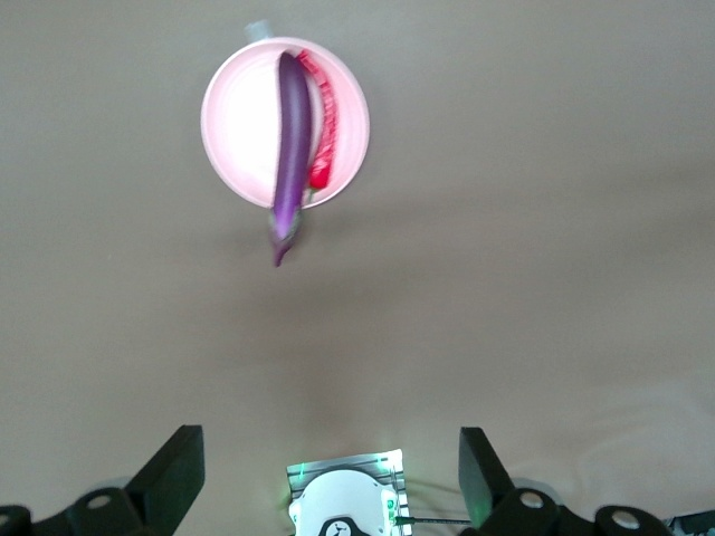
<question>In three-dimensional space, how far apart are the spot at pixel <24, 361> and the spot at pixel <10, 316>?
(A) 73 mm (B) 36 mm</question>
<answer>A</answer>
<question>Need depth of the spot at pixel <511, 211> from the camera.
(A) 882 mm (B) 1294 mm (C) 1899 mm (D) 601 mm</question>
<answer>D</answer>
<question>Let me know the depth of the spot at pixel <24, 361>.
(A) 1319 mm (B) 630 mm</question>
<answer>B</answer>
<question>Can you tell how far the spot at pixel <155, 297> is from the camera?
(A) 6025 mm (B) 2809 mm (C) 611 mm (D) 1310 mm</question>
<answer>C</answer>
<question>Check which of the spot at pixel <207, 400> and the spot at pixel <140, 242> is farther from the camera.
(A) the spot at pixel <140, 242> (B) the spot at pixel <207, 400></question>
<answer>B</answer>
<question>What's the depth of the spot at pixel <10, 316> in this frame?
(A) 994 mm (B) 605 mm</question>
<answer>B</answer>
<question>Estimate the camera's range to the spot at pixel <156, 39>.
(A) 340 mm (B) 742 mm (C) 503 mm</question>
<answer>C</answer>
